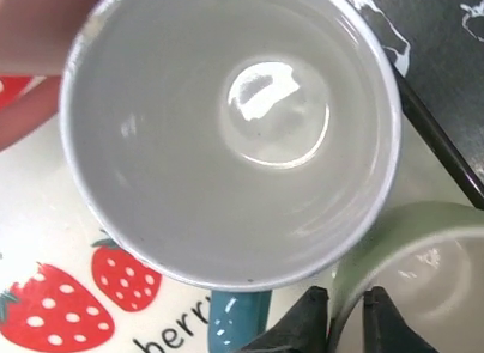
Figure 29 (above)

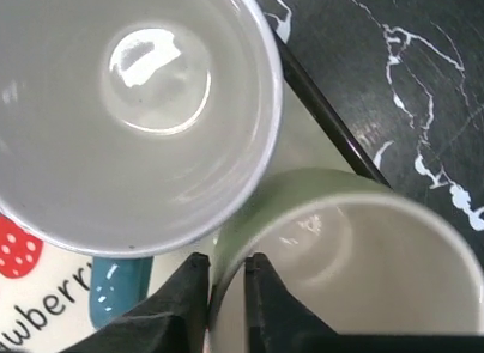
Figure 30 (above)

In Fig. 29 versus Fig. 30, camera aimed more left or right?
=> left
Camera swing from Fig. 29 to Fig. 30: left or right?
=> right
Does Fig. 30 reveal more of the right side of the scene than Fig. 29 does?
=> yes
